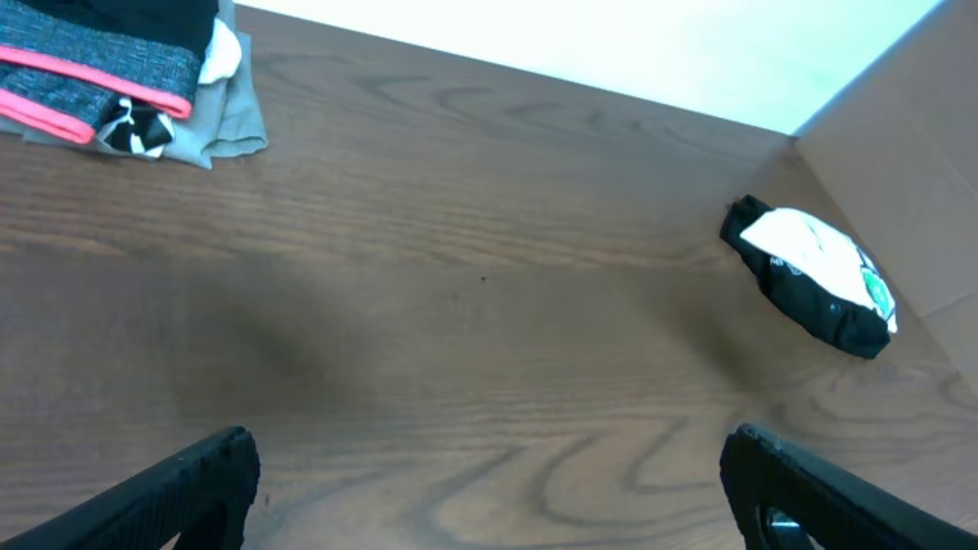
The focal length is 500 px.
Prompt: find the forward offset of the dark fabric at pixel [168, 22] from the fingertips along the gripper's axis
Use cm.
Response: around 33.1 cm

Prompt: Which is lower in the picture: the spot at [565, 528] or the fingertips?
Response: the spot at [565, 528]

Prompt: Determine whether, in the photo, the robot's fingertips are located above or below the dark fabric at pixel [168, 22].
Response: below

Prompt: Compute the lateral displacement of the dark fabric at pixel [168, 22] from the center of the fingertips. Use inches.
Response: 9.3 in left

